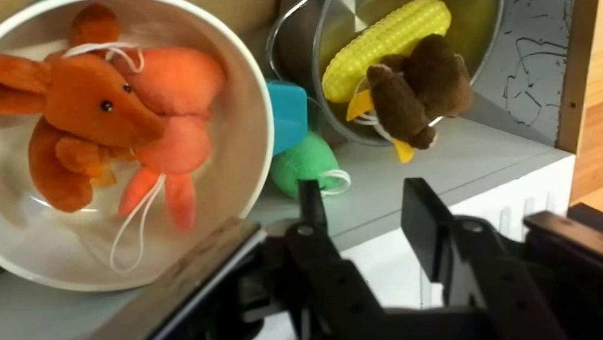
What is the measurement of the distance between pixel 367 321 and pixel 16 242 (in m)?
0.153

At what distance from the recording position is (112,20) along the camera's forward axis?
18.2cm

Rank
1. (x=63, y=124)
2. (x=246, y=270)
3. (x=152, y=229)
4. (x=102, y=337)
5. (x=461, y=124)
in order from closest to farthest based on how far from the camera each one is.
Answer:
(x=102, y=337)
(x=246, y=270)
(x=63, y=124)
(x=152, y=229)
(x=461, y=124)

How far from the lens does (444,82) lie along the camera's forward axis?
0.764 ft

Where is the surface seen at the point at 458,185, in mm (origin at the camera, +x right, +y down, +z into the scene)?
(84, 8, 241)

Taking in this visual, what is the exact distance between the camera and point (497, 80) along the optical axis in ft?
0.923

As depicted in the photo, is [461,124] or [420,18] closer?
[420,18]

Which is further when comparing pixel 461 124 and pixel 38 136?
pixel 461 124

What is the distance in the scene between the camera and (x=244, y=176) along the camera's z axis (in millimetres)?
210

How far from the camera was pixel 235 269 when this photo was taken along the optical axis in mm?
111

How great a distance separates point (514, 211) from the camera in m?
0.248

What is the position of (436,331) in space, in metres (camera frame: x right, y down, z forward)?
(0.026, 0.032, 0.089)

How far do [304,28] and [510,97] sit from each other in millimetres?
147

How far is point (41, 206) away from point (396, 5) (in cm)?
21.5

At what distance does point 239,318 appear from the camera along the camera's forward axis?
0.373 feet

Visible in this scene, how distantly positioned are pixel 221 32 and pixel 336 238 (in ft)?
0.347

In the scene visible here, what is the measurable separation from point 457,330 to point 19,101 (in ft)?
0.528

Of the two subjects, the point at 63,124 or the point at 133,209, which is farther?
the point at 133,209

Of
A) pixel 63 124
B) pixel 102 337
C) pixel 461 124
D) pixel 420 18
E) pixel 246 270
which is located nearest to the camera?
pixel 102 337

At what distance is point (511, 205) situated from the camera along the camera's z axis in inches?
9.66

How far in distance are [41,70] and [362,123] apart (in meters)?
0.155

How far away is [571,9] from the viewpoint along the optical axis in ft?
0.750

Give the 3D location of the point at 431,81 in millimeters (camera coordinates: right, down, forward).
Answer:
(68, -46, 235)
